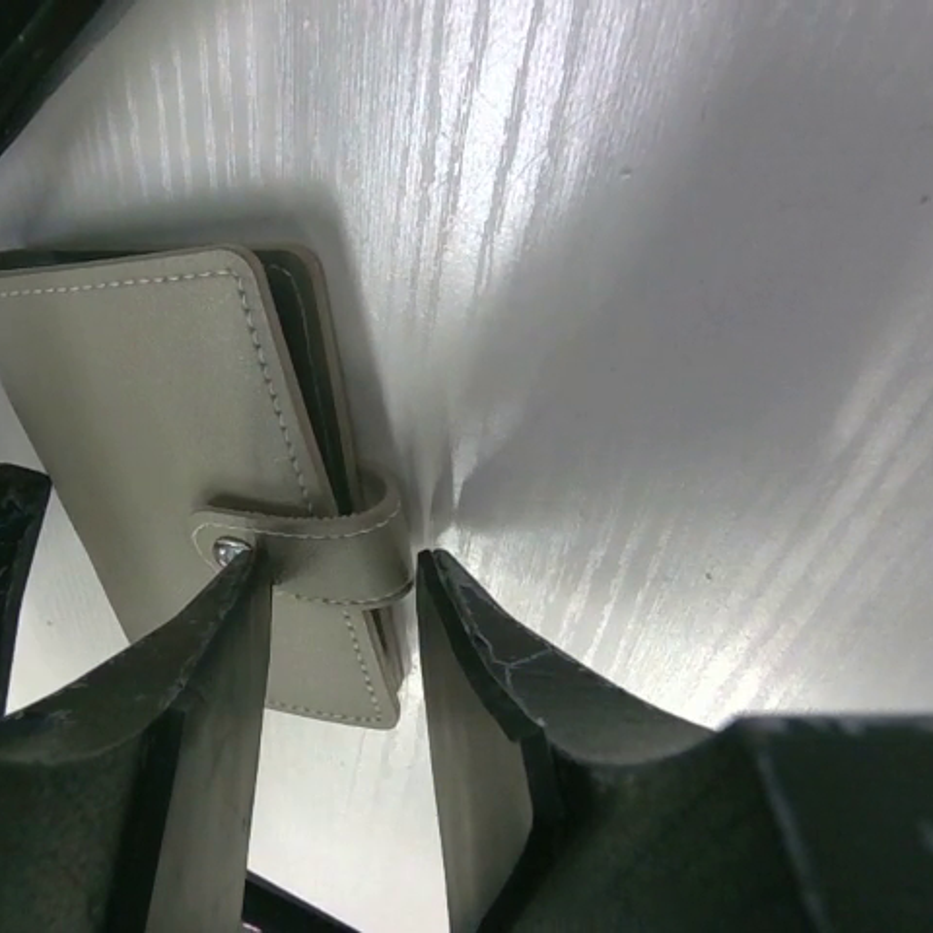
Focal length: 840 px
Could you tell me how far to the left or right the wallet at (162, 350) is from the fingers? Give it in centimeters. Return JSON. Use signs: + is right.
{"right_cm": -3.0}
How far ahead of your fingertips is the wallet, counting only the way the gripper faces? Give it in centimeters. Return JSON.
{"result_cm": 2.2}
